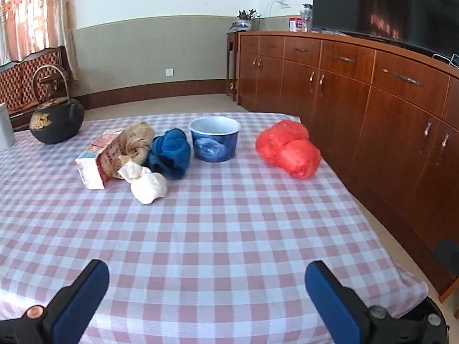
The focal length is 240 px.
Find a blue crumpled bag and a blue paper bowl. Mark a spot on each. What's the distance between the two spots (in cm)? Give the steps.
Blue crumpled bag: pixel (171, 152), depth: about 32.8 cm
Blue paper bowl: pixel (214, 138), depth: about 33.8 cm
Gap across the image: about 6.5 cm
Depth gap = 33.8 - 32.8 = 1.0 cm
Distance = sqrt(gap across the image^2 + depth gap^2) = sqrt(6.5^2 + 1.0^2) = 6.6 cm
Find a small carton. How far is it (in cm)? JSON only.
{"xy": [92, 167], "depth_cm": 29.4}
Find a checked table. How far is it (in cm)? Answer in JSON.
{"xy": [196, 240], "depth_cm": 23.7}
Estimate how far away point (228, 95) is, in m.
2.56
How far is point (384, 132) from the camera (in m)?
0.76
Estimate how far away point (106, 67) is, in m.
2.17
